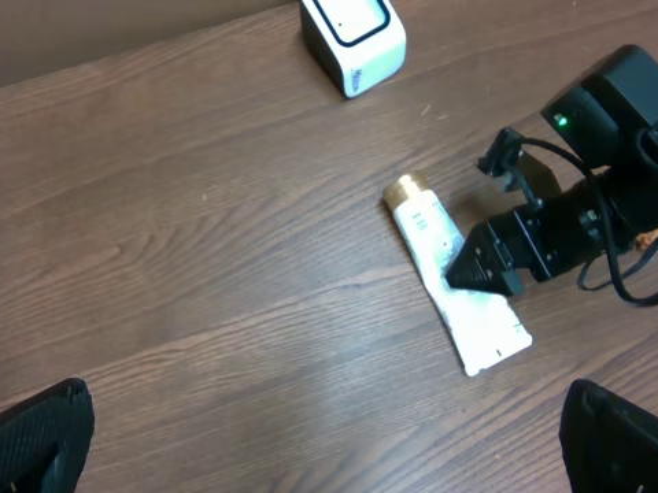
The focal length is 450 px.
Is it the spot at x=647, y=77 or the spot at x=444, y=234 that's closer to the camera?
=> Between the spot at x=647, y=77 and the spot at x=444, y=234, the lens is nearest to the spot at x=647, y=77.
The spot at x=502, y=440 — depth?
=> The spot at x=502, y=440 has a depth from the camera of 44.4 centimeters.
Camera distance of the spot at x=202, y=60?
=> Seen from the camera, the spot at x=202, y=60 lies at a depth of 56.7 centimeters.
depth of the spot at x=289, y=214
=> In this image, the depth of the spot at x=289, y=214 is roughly 50.9 centimeters.
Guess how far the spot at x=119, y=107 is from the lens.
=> The depth at the spot at x=119, y=107 is 54.7 centimeters.
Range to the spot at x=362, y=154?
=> The camera sees the spot at x=362, y=154 at a depth of 53.2 centimeters.
